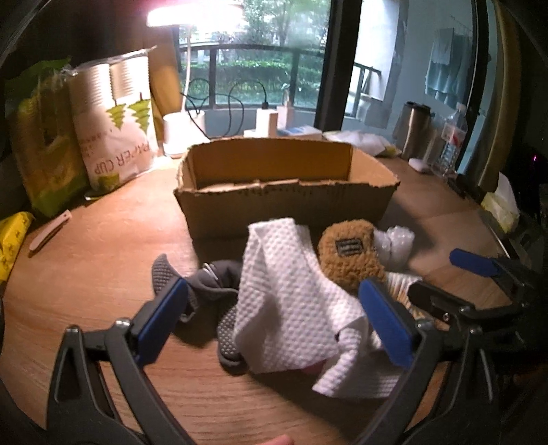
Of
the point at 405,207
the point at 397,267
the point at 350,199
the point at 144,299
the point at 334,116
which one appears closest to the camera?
the point at 144,299

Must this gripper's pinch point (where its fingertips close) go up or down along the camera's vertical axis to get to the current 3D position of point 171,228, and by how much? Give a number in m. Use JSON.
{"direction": "up", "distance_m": 0.026}

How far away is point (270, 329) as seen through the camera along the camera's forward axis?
119 mm

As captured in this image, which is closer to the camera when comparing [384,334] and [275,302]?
[384,334]

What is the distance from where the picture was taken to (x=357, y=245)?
0.166 m

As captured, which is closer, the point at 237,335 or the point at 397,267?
the point at 237,335

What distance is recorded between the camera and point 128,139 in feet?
0.840

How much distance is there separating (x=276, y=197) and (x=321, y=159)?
164 millimetres

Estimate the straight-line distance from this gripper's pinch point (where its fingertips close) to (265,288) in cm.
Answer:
1.0

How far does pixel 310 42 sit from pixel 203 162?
20.31 inches

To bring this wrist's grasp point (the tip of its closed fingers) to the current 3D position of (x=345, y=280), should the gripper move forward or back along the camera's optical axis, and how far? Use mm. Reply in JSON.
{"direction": "forward", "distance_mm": 22}

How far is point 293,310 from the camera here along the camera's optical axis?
120 mm

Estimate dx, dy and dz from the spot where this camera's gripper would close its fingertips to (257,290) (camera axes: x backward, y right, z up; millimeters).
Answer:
(6, -9, -8)

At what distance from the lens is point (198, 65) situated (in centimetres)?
41.7

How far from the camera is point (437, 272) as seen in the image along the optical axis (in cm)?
20.8

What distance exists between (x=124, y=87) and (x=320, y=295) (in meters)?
0.372

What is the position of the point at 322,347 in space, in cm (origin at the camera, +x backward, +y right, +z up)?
(-10.6, 3.0, -7.5)

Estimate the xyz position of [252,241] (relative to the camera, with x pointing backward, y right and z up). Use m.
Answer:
(-0.138, -0.013, -0.014)

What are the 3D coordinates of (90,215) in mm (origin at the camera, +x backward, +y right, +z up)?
(-226, -269, 8)

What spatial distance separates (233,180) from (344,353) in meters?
0.267

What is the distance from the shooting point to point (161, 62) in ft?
0.974

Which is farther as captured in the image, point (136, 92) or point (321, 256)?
point (136, 92)

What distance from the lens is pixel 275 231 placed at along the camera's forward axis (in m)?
0.146

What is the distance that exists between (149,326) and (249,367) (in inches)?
3.77

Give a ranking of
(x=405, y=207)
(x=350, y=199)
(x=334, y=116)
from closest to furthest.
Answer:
(x=350, y=199) → (x=405, y=207) → (x=334, y=116)

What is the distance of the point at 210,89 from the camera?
0.456 metres

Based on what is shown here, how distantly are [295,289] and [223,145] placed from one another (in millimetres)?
226
